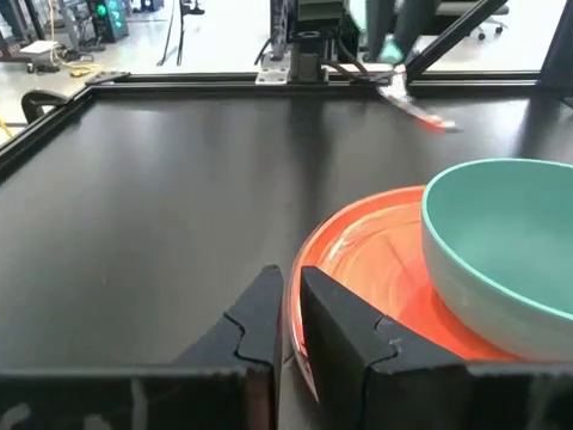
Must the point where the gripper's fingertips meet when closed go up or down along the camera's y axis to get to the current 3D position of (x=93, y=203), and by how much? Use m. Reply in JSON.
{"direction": "up", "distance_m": 0.032}

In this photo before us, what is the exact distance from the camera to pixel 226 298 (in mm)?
285

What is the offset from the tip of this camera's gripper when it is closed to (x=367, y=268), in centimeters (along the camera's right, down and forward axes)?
(5.7, 1.9, 18.2)

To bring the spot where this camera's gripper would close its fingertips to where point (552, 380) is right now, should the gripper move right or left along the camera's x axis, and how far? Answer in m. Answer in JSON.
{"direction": "right", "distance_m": 0.023}

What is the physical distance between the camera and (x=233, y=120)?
1.765 feet

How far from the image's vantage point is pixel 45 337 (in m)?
0.257

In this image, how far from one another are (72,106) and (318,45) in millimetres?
394

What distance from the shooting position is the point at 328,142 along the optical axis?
1.567 feet

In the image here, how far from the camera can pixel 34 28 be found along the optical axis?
3.685 m

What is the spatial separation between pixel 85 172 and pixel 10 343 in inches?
9.13

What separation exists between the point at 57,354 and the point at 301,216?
0.223 meters

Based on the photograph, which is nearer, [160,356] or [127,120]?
[160,356]

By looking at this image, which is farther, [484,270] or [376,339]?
[484,270]

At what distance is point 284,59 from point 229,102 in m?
0.153

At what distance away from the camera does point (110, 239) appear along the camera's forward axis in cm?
33.9

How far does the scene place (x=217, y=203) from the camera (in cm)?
38.1

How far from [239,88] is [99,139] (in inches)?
9.00

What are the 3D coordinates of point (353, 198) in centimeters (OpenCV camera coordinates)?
(6.4, -1.6, 38.2)

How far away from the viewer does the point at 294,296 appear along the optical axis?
0.259m

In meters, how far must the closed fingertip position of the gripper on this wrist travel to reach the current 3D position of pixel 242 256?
0.214

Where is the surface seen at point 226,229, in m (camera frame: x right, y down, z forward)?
(-0.055, 0.014, 0.348)

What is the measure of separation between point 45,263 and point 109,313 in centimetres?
9.3

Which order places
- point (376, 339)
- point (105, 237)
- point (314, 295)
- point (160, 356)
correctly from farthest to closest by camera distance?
point (105, 237)
point (160, 356)
point (314, 295)
point (376, 339)

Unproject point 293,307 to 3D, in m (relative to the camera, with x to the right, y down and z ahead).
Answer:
(0.004, 0.060, 0.253)

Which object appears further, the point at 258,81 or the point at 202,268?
the point at 258,81

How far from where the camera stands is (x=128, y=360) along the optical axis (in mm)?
244

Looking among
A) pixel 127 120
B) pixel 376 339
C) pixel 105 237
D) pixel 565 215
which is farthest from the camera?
pixel 127 120
